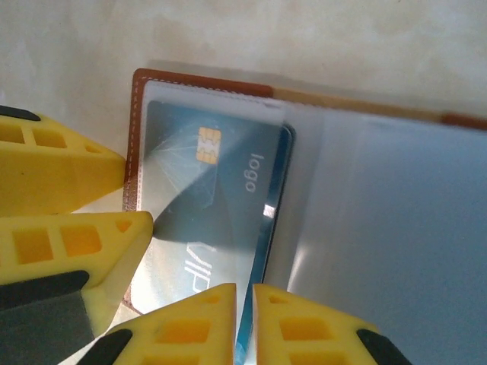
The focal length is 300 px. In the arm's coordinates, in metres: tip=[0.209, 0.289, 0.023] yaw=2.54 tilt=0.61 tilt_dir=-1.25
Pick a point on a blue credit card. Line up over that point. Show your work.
Blue credit card: pixel (218, 163)
Spot straight below the gripper: (259, 287)
Gap right in the picture ≈ -0.016 m
Gap up in the picture ≈ 0.041 m
Picture right, in the arm's axes = (cos(yaw), sin(yaw)) = (cos(2.54), sin(2.54)) = (-0.824, 0.566)
Picture up, in the arm's axes = (-sin(yaw), cos(yaw)) = (-0.566, -0.824)
Move = gap right · picture right + gap up · picture up = -0.016 · (-0.824, 0.566) + 0.041 · (-0.566, -0.824) = (-0.010, -0.043) m
New position = tip + move = (0.209, 0.289) + (-0.010, -0.043) = (0.199, 0.246) m
Length of the move = √((-0.010)² + (-0.043)²) = 0.044 m
Lined up before moving (within 0.02 m)? 0.044 ≥ 0.02, so no
